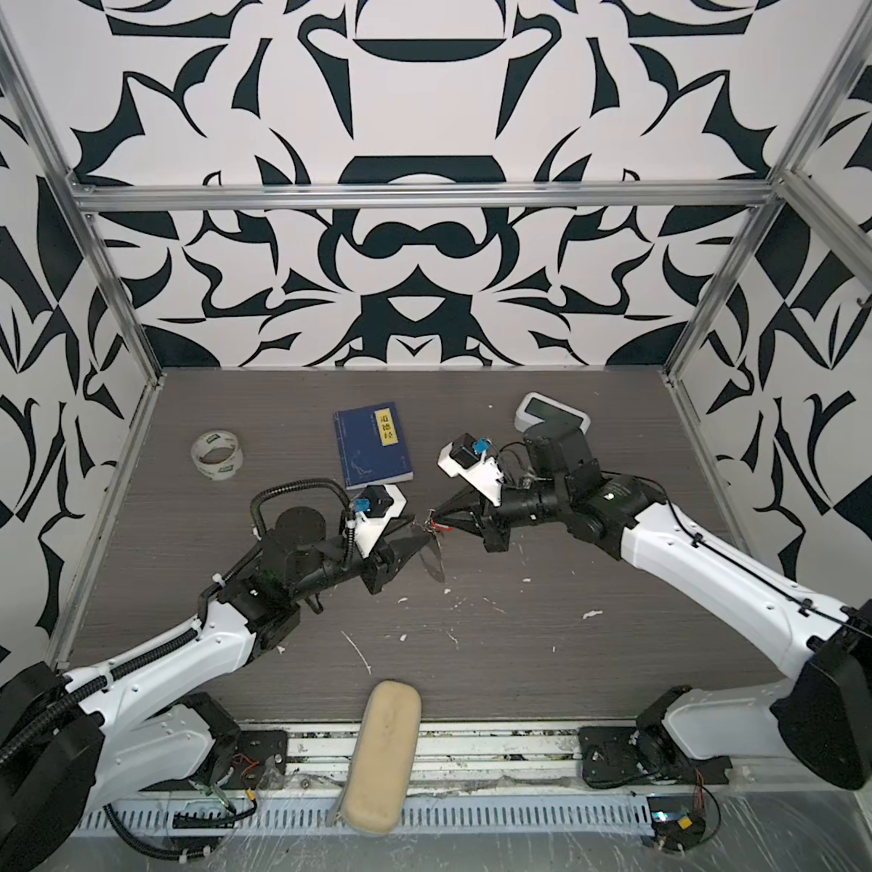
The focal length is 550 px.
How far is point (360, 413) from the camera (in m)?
1.140
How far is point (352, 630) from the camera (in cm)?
87.0
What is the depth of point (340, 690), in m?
0.812
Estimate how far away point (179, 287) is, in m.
1.106
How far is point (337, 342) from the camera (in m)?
1.220
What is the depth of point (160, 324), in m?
1.178
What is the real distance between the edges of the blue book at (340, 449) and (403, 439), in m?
0.126
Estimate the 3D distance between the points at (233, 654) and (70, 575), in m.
0.563
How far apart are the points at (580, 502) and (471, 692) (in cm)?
39.5
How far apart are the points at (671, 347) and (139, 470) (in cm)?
116.5
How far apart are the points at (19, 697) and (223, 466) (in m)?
0.608
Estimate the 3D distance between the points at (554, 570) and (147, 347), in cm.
94.8
